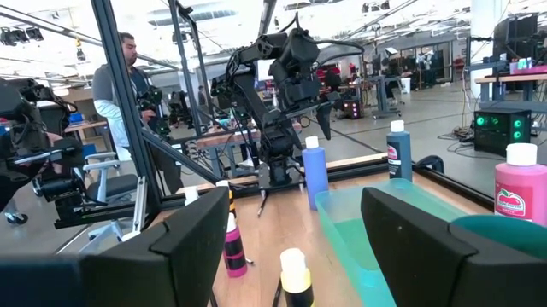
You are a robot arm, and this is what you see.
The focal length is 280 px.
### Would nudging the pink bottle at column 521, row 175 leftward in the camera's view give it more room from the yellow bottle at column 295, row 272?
No

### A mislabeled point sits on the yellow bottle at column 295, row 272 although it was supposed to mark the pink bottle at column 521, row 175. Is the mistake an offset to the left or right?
Left

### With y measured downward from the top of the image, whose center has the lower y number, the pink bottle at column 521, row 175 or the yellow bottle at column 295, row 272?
The pink bottle

